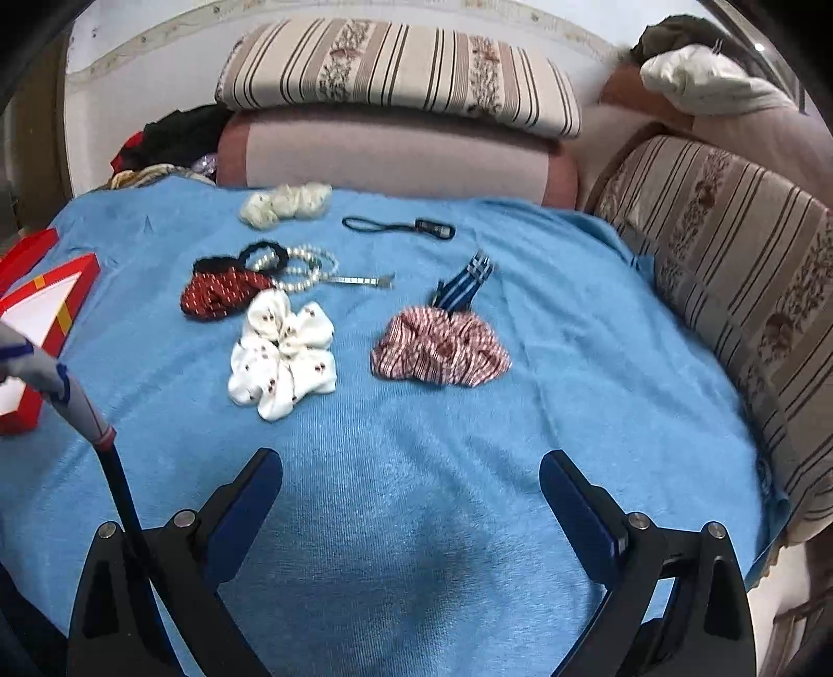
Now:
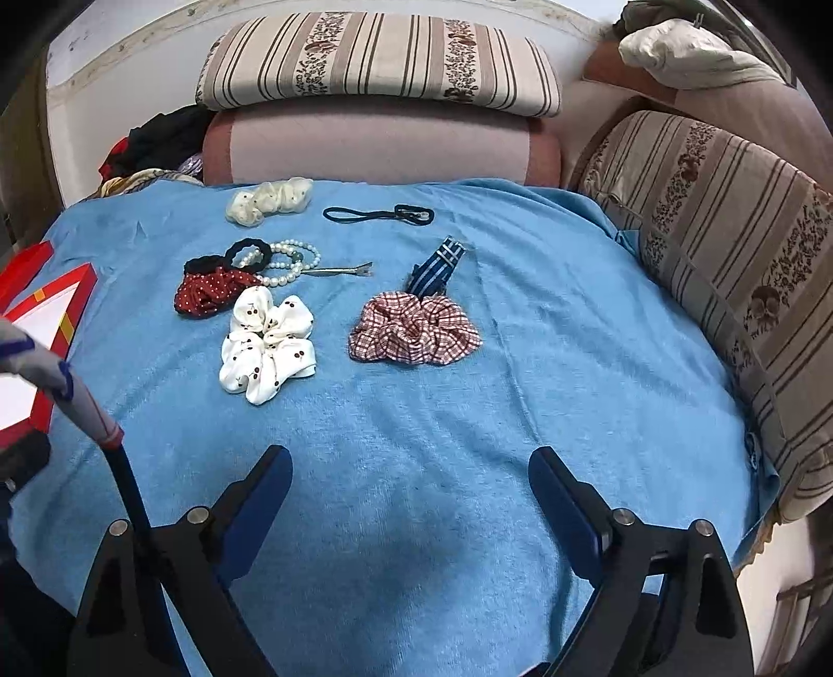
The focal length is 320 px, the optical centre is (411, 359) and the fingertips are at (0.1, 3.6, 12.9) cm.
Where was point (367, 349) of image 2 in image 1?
[394, 366]
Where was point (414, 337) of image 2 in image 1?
[446, 355]
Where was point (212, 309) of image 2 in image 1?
[222, 312]
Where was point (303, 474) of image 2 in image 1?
[320, 500]
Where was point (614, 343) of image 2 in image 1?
[636, 369]
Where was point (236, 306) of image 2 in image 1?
[250, 311]
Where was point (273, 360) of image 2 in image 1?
[290, 372]
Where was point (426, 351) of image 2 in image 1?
[457, 371]
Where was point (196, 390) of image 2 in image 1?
[200, 397]
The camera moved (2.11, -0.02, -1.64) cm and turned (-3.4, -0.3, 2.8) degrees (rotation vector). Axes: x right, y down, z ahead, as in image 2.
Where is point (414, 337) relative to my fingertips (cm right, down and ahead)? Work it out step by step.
In image 1: (446, 355)
Lens distortion: small
Corrected for the turn = (446, 355) rotated by (3.4, 0.3, -2.8) degrees = (447, 334)
Parallax in x = 447 - 414 = 33 px
Pixels from centre = 447 - 411 = 36 px
Depth = (focal length * move right - pixels from centre * move ahead) / parallax = (320 * 2.11 - 36 * (-1.64)) / 33 = (675.2 - (-59.04)) / 33 = 734.24 / 33 = 22.2 cm
Right of the camera = (x - centre x) * depth / focal length = (414 - 411) * 22.2 / 320 = 0.2 cm
Down from the camera = (y - centre y) * depth / focal length = (337 - 359) * 22.2 / 320 = -1.5 cm
From the fingertips = (right, down, depth) - fingertips = (0.2, -1.5, 22.2) - (0.1, 3.6, 12.9) = (0.1, -5.1, 9.3) cm
Would the fingertips close on that exact spot? no
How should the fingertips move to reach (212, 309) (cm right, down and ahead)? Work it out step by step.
In image 1: (222, 312)
Lens distortion: too large to triangulate
Depth ~ 25.6 cm
Right of the camera ~ -18.6 cm
Down from the camera ~ -4.6 cm
From the fingertips = (right, down, depth) - fingertips = (-18.6, -4.6, 25.6) - (0.1, 3.6, 12.9) = (-18.7, -8.2, 12.7) cm
Would the fingertips close on that exact spot? no
